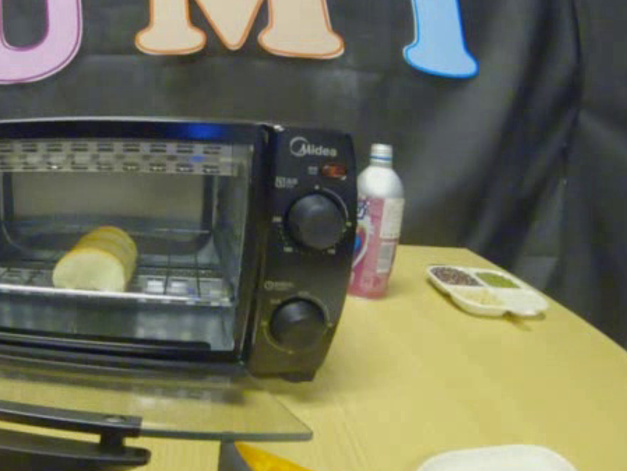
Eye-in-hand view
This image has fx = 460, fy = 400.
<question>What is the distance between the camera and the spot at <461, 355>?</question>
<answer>It's about 443 millimeters away.</answer>
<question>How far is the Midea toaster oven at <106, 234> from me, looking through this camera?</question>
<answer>314 millimeters.</answer>
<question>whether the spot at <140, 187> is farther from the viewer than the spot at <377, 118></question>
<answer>Nope</answer>
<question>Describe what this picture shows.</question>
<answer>A black Midea toaster oven with its door open and a piece of bread inside sits on a light wooden table, with a pink and white bottle and a divided white dish to its right and colourful letters on a dark backdrop behind.</answer>
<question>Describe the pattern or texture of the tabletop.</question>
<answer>pale yellow wood grain</answer>
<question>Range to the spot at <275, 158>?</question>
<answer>274 millimeters, roughly.</answer>
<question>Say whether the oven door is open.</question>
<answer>Yes, the oven door is folded down open.</answer>
